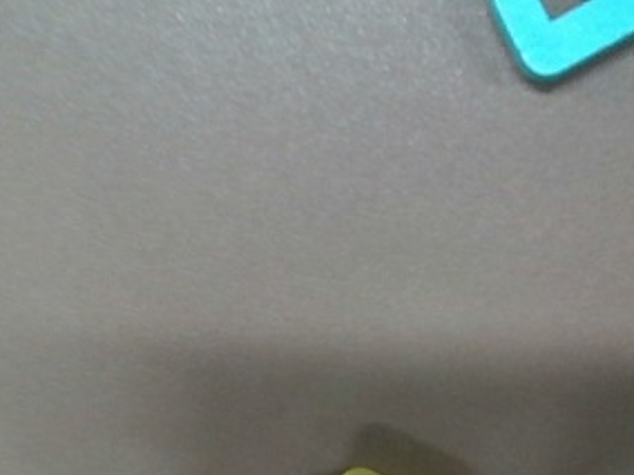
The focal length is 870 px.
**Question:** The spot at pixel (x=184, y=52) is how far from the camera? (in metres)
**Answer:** 0.153 m

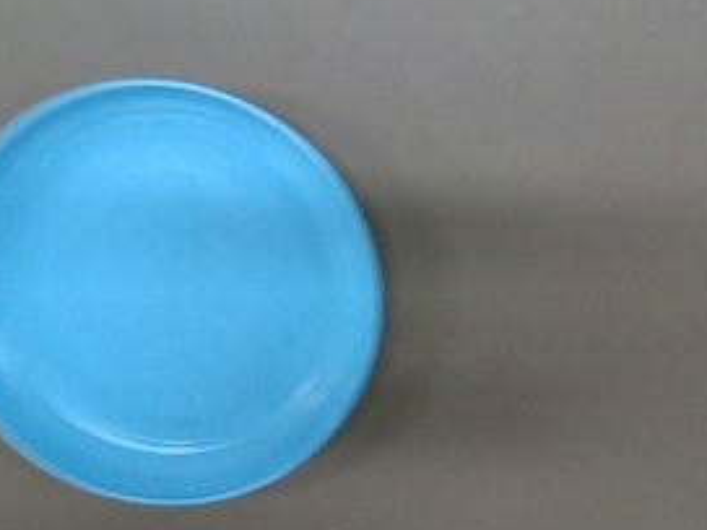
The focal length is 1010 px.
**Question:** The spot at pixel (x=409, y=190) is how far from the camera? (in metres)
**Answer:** 0.467 m

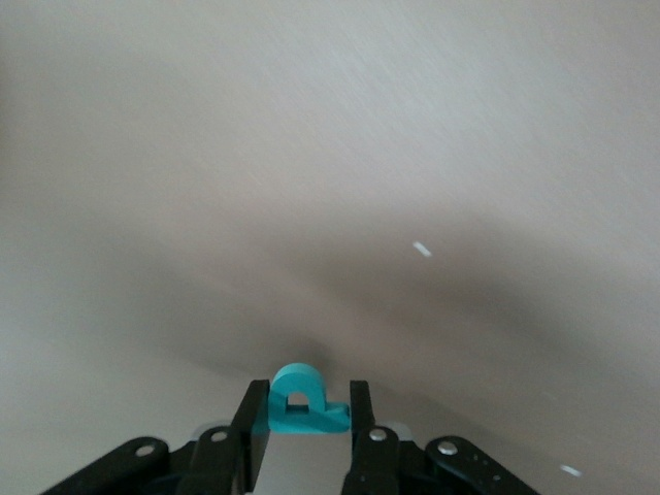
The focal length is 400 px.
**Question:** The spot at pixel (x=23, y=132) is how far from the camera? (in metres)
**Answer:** 0.187 m

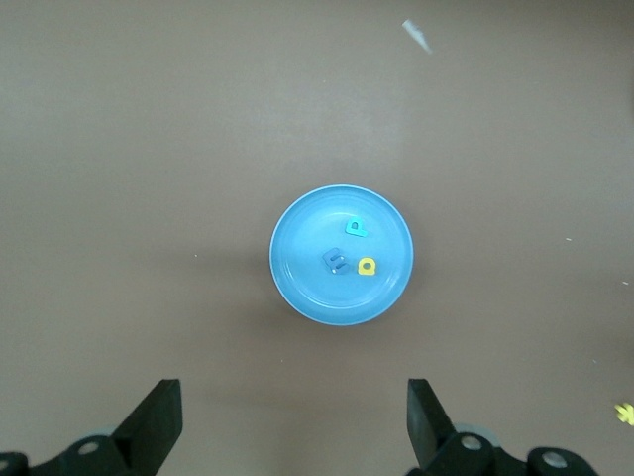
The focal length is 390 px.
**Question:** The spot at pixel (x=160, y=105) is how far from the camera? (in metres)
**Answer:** 0.528 m

